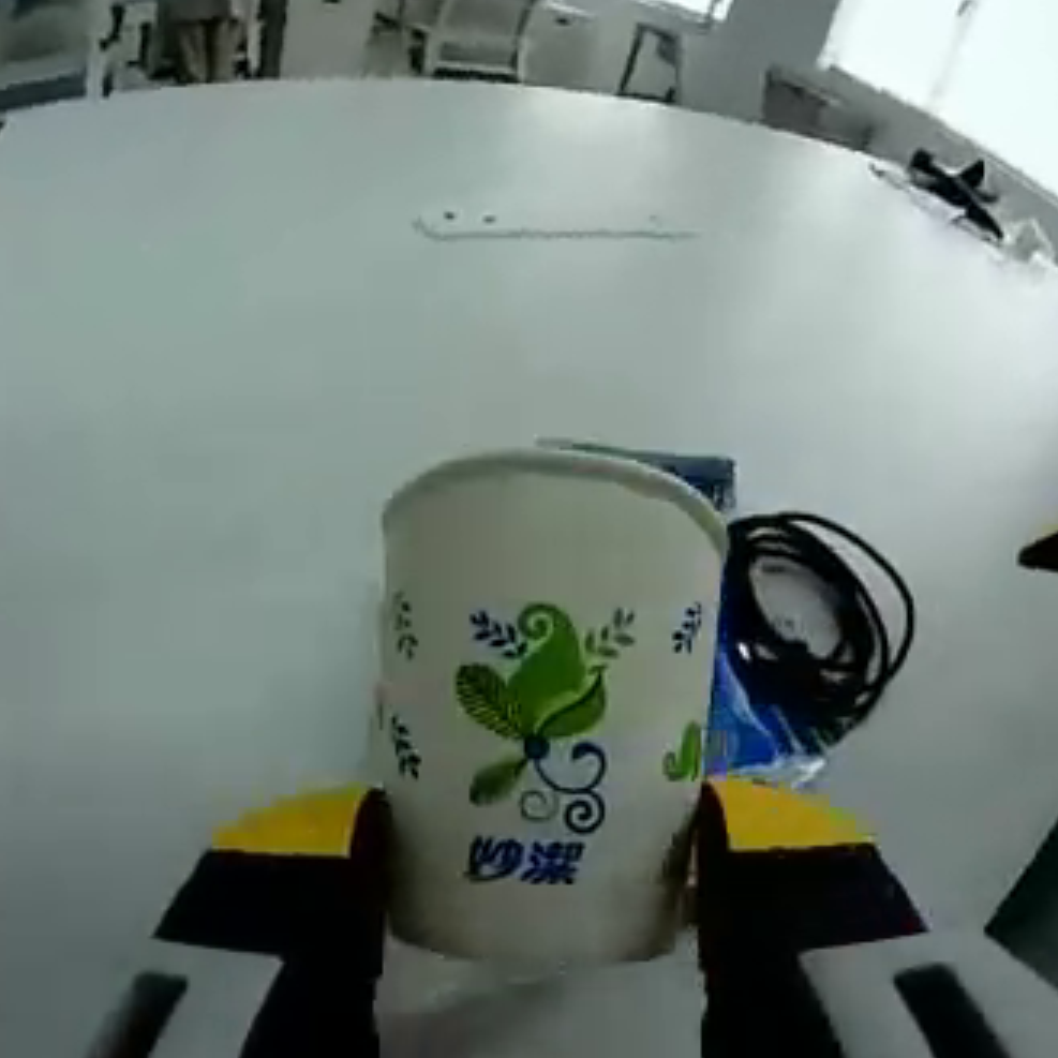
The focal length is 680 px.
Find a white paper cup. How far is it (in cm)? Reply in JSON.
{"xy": [554, 577], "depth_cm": 9.9}
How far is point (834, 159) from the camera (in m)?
1.272
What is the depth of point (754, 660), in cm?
24.8
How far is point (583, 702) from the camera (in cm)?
9.4
